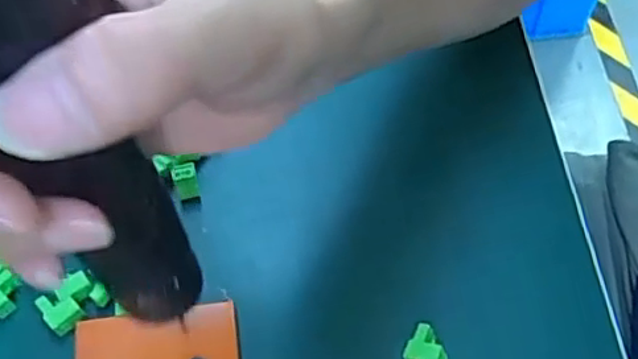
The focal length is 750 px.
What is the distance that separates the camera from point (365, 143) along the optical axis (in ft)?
1.314

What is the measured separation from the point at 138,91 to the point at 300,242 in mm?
225

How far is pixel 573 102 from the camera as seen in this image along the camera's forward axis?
126.4 centimetres

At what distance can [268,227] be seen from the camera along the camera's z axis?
0.375 meters

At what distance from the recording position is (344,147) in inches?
15.59

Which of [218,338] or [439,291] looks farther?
[439,291]

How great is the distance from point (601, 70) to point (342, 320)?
3.360 feet

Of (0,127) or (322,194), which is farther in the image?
(322,194)

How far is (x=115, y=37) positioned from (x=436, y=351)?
0.204 m

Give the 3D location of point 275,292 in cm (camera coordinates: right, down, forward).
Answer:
(-2.1, 5.6, 36.9)

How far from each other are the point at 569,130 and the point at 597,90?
7.9cm

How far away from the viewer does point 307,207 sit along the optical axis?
386 mm

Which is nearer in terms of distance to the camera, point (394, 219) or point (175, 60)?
point (175, 60)

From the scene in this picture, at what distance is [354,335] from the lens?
14.69 inches

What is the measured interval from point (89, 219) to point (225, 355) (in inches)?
6.29

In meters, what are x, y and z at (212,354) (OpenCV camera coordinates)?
(-0.048, 0.078, 0.333)

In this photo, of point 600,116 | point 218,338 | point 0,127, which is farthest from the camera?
point 600,116

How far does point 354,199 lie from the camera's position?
397mm

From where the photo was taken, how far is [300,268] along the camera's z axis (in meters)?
0.378

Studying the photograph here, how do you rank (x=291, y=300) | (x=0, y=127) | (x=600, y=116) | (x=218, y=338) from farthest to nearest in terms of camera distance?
(x=600, y=116)
(x=291, y=300)
(x=218, y=338)
(x=0, y=127)

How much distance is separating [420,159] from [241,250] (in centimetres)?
11.2

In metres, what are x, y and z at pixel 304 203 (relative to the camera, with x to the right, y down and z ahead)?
(-0.007, 0.013, 0.385)

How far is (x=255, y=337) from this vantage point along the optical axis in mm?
353
